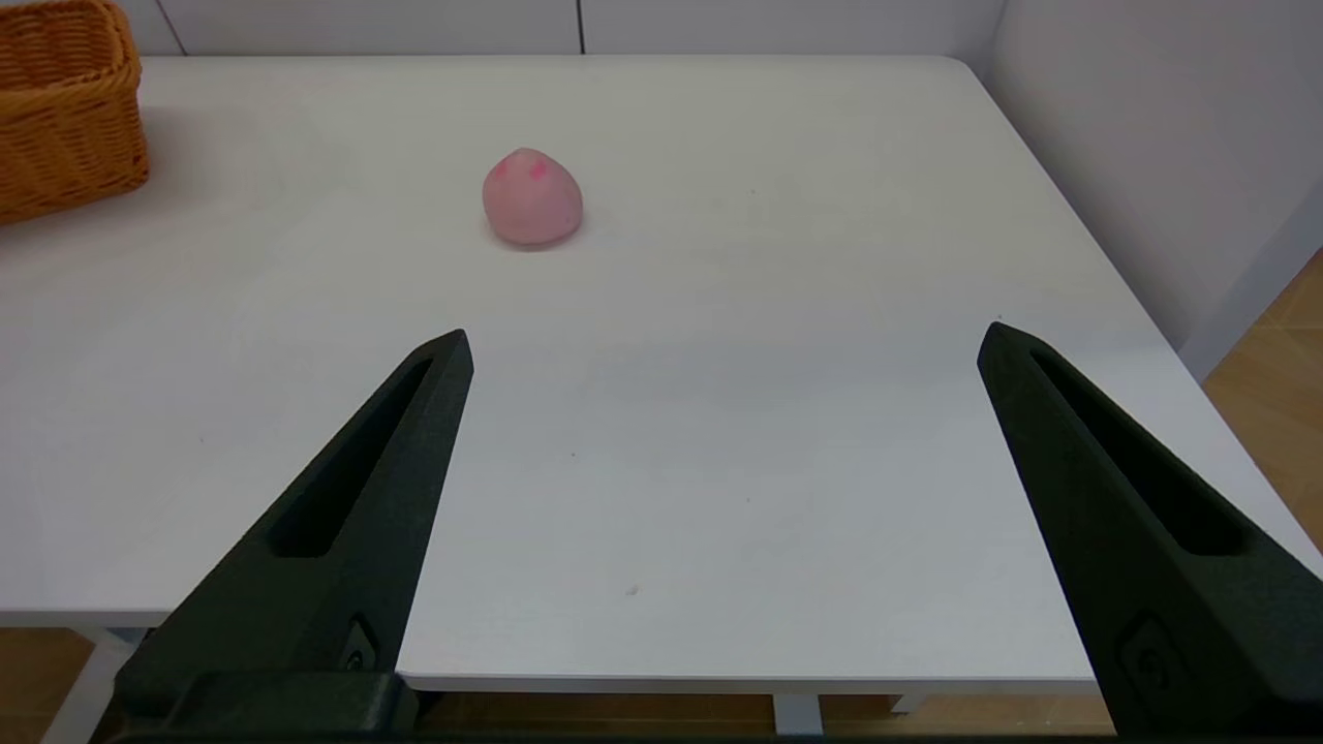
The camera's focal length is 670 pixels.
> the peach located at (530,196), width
6.2 centimetres
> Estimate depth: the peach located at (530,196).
41.4 centimetres
